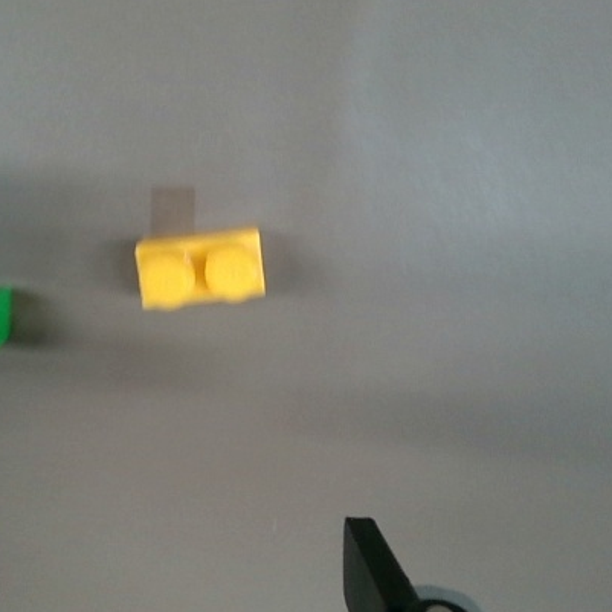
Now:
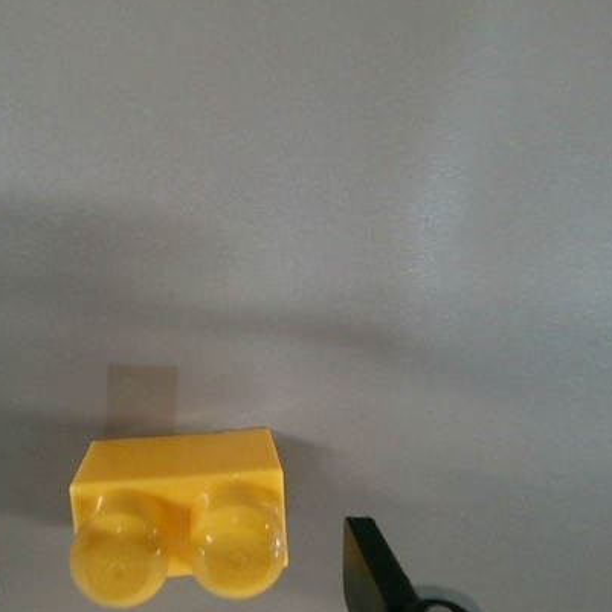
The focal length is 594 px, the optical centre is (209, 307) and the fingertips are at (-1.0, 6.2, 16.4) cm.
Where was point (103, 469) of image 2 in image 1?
[153, 244]
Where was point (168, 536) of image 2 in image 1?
[193, 274]
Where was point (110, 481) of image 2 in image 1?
[156, 246]
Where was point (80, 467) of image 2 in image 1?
[140, 245]
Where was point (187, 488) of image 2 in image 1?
[201, 247]
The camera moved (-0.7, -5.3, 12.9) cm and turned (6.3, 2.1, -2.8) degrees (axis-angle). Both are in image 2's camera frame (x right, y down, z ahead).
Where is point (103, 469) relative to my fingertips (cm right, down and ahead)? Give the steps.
Same point in image 1: (153, 244)
Lens distortion: small
Corrected for the turn = (153, 244) rotated by (-6.3, -2.1, 2.8) degrees = (133, 306)
Parallax in y = 306 - 469 = -163 px
Pixels from centre = 306 - 307 = -1 px
Depth = (focal length * move down - pixels from centre * move ahead) / parallax = (594 * (-5.3) - (-1) * 12.9) / (-163) = (-3148.2 - (-12.9)) / (-163) = -3135.3 / (-163) = 19.2 cm
Right of the camera = (x - centre x) * depth / focal length = (103 - 209) * 19.2 / 594 = -3.4 cm
Down from the camera = (y - centre y) * depth / focal length = (469 - 307) * 19.2 / 594 = 5.2 cm
Offset = (right, down, depth) - fingertips = (-3.4, 5.2, 19.2) - (-1.0, 6.2, 16.4) = (-2.4, -1.0, 2.8) cm
Between the fingers? no
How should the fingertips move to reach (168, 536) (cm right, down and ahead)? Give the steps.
Same point in image 1: (193, 274)
Lens distortion: small
Corrected for the turn = (193, 274) rotated by (-6.3, -2.1, 2.8) degrees = (171, 338)
Parallax in y = 338 - 536 = -198 px
Pixels from centre = 338 - 307 = 31 px
Depth = (focal length * move down - pixels from centre * move ahead) / parallax = (594 * (-5.3) - 31 * 12.9) / (-198) = (-3148.2 - 399.9) / (-198) = -3548.1 / (-198) = 17.9 cm
Right of the camera = (x - centre x) * depth / focal length = (168 - 209) * 17.9 / 594 = -1.2 cm
Down from the camera = (y - centre y) * depth / focal length = (536 - 307) * 17.9 / 594 = 6.9 cm
Offset = (right, down, depth) - fingertips = (-1.2, 6.9, 17.9) - (-1.0, 6.2, 16.4) = (-0.2, 0.7, 1.5) cm
Between the fingers? maybe
